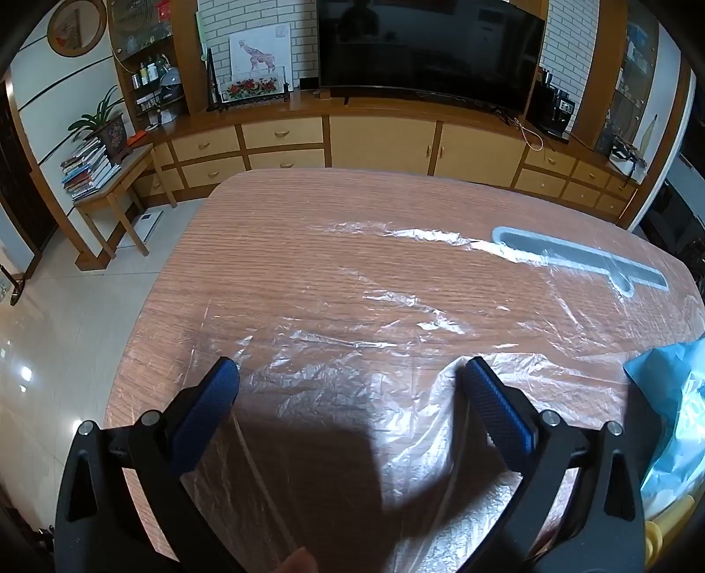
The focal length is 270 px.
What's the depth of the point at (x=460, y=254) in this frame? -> 15.8 centimetres from the camera.
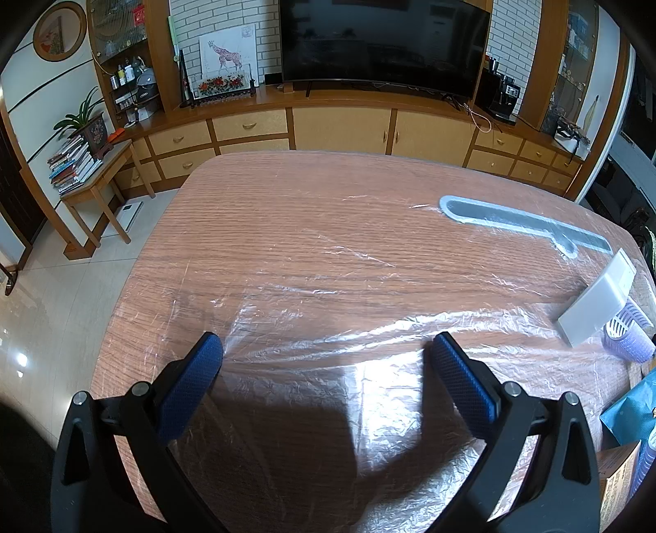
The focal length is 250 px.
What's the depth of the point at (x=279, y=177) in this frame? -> 20.1 centimetres from the camera.
